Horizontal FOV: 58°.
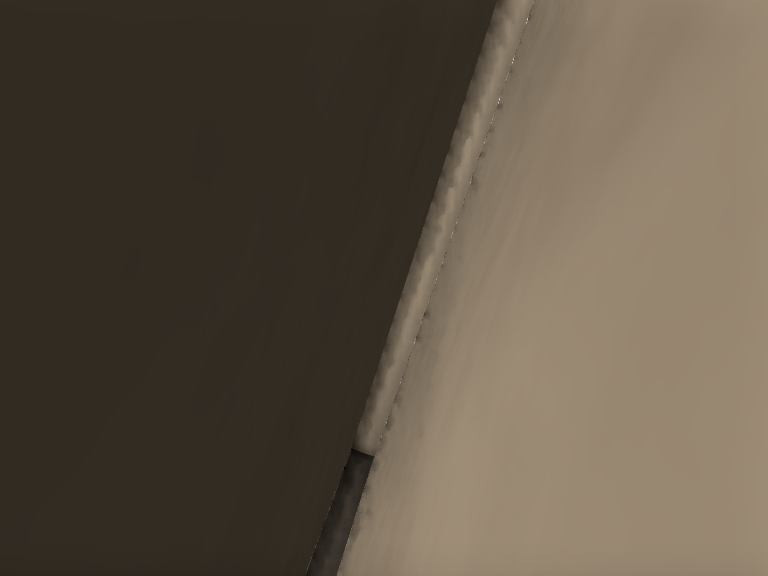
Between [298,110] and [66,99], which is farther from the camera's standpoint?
[298,110]

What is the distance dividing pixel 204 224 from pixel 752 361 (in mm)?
118

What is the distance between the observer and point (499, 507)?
22.1 centimetres

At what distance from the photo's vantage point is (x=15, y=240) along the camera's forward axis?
0.092 meters

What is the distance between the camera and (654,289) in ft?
0.475

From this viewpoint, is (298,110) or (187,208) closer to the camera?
(187,208)

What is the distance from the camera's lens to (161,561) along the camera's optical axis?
0.763 feet

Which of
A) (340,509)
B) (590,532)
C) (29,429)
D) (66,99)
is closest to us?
(66,99)

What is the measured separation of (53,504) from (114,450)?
2.3cm

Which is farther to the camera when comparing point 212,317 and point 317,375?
point 317,375

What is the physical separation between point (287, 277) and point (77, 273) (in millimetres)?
173

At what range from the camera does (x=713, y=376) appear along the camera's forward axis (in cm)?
10.5

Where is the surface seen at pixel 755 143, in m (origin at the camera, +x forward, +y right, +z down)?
(0.119, 0.064, -0.025)

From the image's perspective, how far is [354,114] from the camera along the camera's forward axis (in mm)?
311

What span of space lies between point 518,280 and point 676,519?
256 millimetres

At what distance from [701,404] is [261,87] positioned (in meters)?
0.123

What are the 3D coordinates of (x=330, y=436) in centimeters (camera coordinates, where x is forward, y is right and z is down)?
(99.5, -7.8, 21.5)

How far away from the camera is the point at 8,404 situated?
10.3 centimetres

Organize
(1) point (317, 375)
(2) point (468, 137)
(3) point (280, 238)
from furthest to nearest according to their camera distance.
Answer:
1. (2) point (468, 137)
2. (1) point (317, 375)
3. (3) point (280, 238)

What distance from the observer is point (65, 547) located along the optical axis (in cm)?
14.4

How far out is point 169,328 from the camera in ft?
0.534

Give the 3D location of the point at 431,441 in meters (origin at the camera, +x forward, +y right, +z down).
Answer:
(0.533, 0.037, 0.119)

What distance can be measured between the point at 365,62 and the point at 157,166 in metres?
0.187
